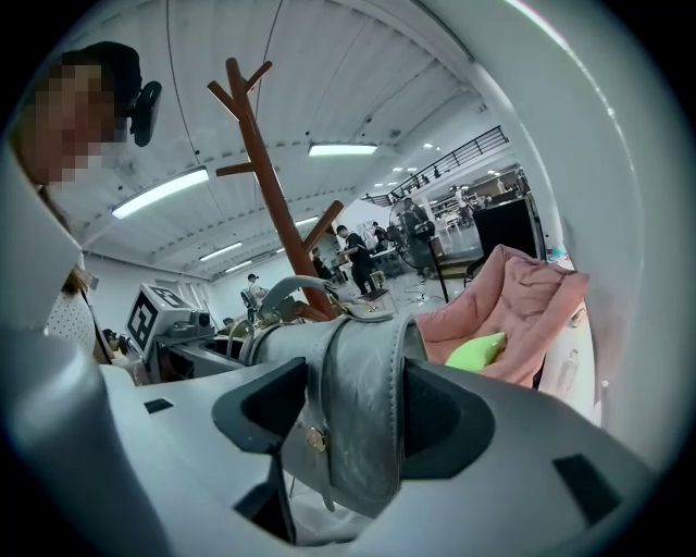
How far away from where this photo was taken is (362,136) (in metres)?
2.275

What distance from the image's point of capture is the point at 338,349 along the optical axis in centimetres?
9.3

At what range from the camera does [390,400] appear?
0.232 ft

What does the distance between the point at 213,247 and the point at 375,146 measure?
4.494 metres

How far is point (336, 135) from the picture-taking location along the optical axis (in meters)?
2.070

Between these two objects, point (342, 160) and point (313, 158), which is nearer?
point (313, 158)

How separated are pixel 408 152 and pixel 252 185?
10.100 feet

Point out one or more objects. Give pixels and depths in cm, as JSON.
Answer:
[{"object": "coat rack", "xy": [272, 184], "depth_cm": 22.4}, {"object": "backpack", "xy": [364, 403], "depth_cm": 7.6}]

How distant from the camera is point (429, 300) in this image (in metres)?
2.416

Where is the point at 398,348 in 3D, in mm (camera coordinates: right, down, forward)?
(25, 37, 80)

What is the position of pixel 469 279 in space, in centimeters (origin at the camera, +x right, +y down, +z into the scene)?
(134.9, 1.3, 162.9)

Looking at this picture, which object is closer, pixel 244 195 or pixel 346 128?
pixel 346 128

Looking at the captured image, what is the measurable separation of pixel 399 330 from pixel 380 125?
326.8 cm

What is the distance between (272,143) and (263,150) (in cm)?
235.3

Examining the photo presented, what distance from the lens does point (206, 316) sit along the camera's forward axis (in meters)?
0.186

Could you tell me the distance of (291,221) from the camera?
237mm

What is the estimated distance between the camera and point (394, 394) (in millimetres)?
71
